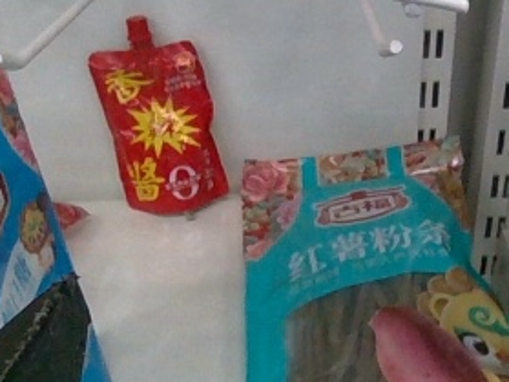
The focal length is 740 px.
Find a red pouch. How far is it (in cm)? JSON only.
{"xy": [152, 90], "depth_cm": 63.1}
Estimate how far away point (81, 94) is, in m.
0.645
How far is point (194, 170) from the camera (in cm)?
65.8
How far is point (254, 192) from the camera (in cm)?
66.6
